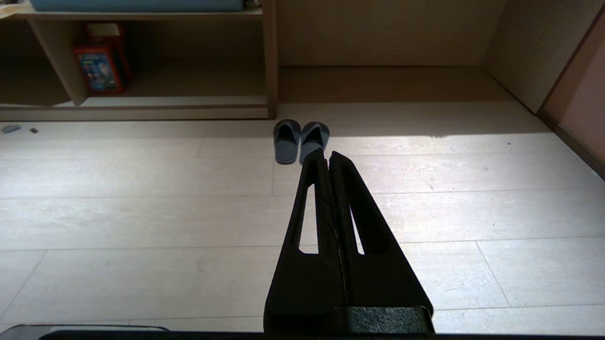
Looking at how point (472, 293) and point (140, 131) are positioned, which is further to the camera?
point (140, 131)

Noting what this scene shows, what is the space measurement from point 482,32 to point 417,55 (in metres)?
0.348

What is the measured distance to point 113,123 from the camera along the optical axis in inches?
50.70

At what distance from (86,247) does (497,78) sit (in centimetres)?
194.1

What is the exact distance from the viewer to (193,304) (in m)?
0.732

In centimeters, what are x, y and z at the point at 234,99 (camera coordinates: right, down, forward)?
(-29.8, -30.4, 130.0)

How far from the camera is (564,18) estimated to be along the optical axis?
47.36 inches

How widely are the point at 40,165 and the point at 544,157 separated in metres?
1.869

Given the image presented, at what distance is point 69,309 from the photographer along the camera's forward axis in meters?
0.715

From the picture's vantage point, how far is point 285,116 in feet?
4.406

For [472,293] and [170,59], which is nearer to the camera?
[472,293]

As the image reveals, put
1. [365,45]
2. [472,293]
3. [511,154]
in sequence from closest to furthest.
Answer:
[472,293], [511,154], [365,45]

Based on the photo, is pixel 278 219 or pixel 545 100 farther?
pixel 545 100

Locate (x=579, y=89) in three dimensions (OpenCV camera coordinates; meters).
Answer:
(1.062, -0.314, 1.163)

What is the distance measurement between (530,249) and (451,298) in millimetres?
315

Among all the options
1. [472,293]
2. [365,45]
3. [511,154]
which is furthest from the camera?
[365,45]

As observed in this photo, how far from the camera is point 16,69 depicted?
1.454 metres

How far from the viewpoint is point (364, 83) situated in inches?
61.81

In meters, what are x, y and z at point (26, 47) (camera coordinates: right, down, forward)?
(-1.412, -0.626, 1.539)

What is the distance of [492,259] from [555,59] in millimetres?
970

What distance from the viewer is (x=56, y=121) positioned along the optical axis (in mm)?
1285

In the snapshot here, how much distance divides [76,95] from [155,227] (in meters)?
0.766

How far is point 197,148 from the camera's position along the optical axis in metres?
1.176
